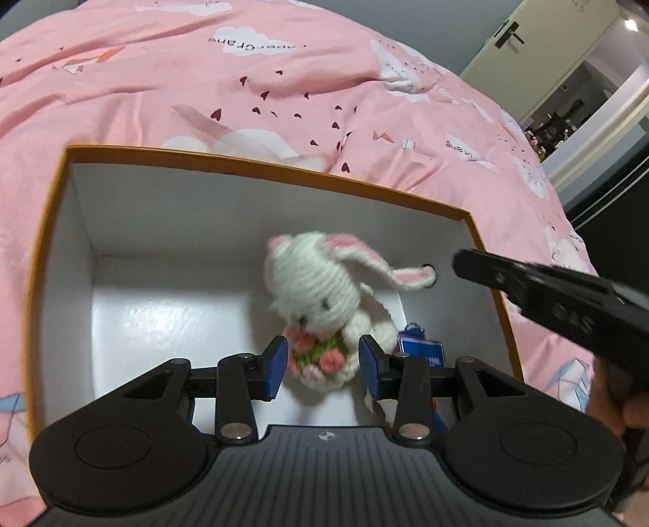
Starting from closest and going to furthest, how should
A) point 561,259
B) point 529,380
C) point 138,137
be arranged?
point 138,137
point 529,380
point 561,259

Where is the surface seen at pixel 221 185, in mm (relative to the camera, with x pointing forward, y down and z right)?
(157, -47, -58)

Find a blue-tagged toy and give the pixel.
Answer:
(422,349)

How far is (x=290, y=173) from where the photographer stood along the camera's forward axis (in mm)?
161

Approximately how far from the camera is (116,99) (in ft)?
0.642

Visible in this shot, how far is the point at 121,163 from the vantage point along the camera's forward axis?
120 mm

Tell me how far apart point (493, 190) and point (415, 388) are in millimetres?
361

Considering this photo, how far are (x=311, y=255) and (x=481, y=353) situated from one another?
178mm

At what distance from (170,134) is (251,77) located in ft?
0.481

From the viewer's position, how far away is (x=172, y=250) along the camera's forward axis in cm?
20.8

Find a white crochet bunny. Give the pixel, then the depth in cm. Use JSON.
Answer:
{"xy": [316, 292], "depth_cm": 15.7}

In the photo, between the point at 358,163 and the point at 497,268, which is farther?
the point at 358,163

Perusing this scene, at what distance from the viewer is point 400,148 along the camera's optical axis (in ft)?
1.261

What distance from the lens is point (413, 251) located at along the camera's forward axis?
0.966 feet

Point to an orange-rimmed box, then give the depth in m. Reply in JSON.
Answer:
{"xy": [260, 166], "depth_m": 0.151}

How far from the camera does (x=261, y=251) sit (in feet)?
0.782

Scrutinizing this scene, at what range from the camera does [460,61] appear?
1582 millimetres

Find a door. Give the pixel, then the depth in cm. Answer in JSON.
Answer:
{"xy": [515, 45], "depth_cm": 130.4}

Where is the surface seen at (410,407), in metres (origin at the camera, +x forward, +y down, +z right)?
(0.070, 0.035, 0.022)

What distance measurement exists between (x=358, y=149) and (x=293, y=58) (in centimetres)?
20.8

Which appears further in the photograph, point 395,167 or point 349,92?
point 349,92
